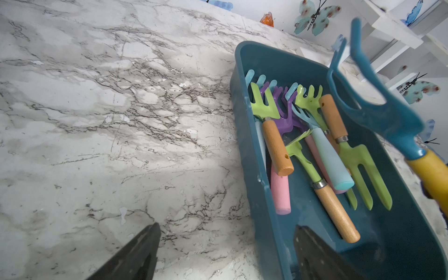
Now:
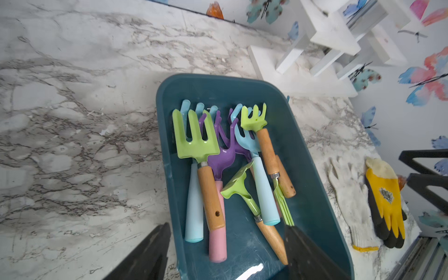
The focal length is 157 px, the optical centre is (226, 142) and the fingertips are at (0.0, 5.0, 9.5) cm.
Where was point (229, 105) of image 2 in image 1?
[284, 86]
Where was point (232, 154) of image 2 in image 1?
[290, 123]
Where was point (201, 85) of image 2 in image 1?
[265, 59]
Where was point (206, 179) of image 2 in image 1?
[273, 129]
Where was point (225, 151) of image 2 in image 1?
[284, 119]
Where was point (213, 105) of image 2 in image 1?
[273, 79]
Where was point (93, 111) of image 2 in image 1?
[175, 68]
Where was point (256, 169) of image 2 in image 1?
[317, 135]
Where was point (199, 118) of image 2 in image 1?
[260, 89]
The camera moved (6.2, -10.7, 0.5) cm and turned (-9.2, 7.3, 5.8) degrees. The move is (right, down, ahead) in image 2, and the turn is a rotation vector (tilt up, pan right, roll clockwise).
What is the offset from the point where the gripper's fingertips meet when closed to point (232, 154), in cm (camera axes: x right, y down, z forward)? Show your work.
In image 1: (290, 123)
Lens distortion: small
Without the rotation = (290, 123) rotated by (9.2, -7.3, -5.8) degrees = (266, 93)
Disparity in y = 93 - 154 = -61 px
Pixels from centre = 93 - 142 = -49 px
Depth = (focal length · move down - pixels from centre · move ahead) / disparity = (157 · (-10.7) - (-49) · 0.5) / (-61) = (-1679.9 - (-24.5)) / (-61) = -1655.4 / (-61) = 27.1 cm
Right of the camera ≈ 1.0 cm
Down from the camera ≈ 1.9 cm
From the fingertips = (right, down, depth) - fingertips = (1.0, 1.9, 27.1) - (0.0, 5.0, 9.5) = (1.0, -3.1, 17.6) cm
Between the fingers? no
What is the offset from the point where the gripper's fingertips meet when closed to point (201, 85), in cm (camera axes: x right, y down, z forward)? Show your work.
In image 1: (265, 59)
Lens distortion: small
Without the rotation = (265, 59) rotated by (9.2, -7.3, -5.8) degrees = (237, 23)
Disparity in y = 23 - 85 = -62 px
Pixels from centre = 23 - 142 = -119 px
Depth = (focal length · move down - pixels from centre · move ahead) / disparity = (157 · (-10.7) - (-119) · 0.5) / (-62) = (-1679.9 - (-59.5)) / (-62) = -1620.4 / (-62) = 26.1 cm
Right of the camera ≈ -4.2 cm
Down from the camera ≈ -8.9 cm
From the fingertips = (right, down, depth) - fingertips = (-4.2, -8.9, 26.1) - (0.0, 5.0, 9.5) = (-4.2, -13.9, 16.6) cm
Between the fingers? no
